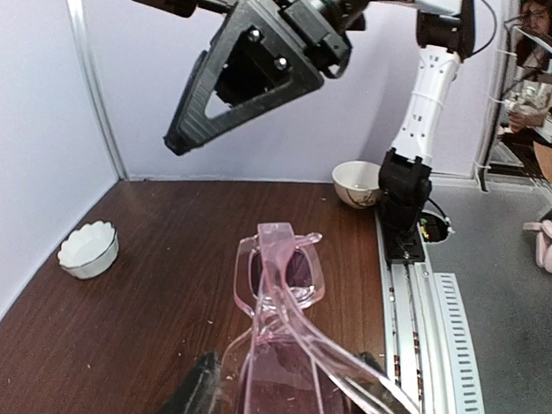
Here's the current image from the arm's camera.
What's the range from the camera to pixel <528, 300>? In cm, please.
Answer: 34.7
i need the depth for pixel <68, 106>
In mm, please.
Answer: 619
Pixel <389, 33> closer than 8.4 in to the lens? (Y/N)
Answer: N
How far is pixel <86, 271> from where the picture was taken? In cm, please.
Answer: 46.9
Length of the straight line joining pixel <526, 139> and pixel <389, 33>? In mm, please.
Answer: 793
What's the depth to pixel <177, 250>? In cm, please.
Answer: 53.8
